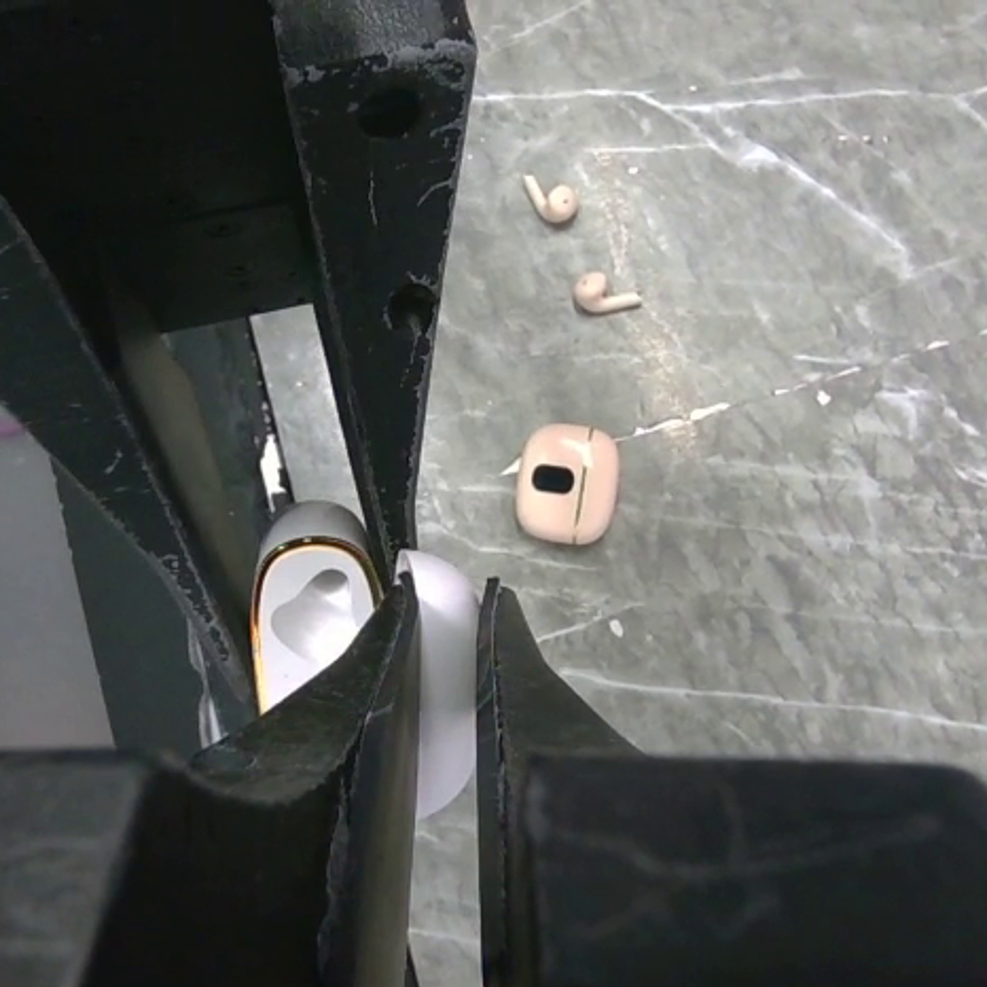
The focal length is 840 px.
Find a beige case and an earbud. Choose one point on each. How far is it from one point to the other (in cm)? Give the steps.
Beige case: pixel (566, 477), depth ≈ 37.2 cm
Earbud: pixel (589, 291), depth ≈ 39.1 cm
Difference in the image plane ≈ 8.9 cm
Depth difference = 39.1 − 37.2 = 1.9 cm
Distance = √(difference in the image plane² + depth difference²) = √(8.9² + 1.9²) = 9.1 cm
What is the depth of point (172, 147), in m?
0.11
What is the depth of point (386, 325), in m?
0.12
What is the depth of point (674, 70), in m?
0.41
